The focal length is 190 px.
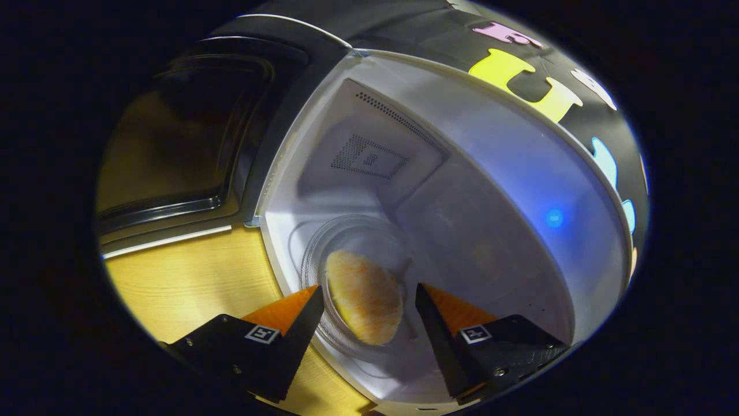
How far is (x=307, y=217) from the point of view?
216 mm

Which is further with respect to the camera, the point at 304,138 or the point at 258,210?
the point at 258,210

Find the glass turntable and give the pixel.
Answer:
(341, 242)

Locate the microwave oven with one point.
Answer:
(462,173)

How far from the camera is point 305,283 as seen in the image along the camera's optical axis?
0.164 m

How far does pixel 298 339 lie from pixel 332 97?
0.618 feet

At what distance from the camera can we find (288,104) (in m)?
0.111

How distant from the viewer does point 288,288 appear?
0.154 metres

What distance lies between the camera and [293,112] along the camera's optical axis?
119 millimetres

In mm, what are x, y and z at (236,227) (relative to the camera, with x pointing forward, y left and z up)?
(193, 170, -22)

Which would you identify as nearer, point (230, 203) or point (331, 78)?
point (331, 78)

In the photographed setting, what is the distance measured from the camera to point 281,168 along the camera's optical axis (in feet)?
0.509

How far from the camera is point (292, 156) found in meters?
0.148

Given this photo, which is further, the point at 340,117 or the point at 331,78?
the point at 340,117

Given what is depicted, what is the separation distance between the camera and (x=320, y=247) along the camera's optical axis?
0.201 m

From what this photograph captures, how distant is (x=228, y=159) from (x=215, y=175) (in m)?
0.024

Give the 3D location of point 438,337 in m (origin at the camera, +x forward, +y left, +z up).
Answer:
(0.078, -0.039, -0.081)

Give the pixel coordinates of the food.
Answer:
[363, 295]

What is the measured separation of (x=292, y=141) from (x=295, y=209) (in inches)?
3.77

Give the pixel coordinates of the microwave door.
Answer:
(174, 145)

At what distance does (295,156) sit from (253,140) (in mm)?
43
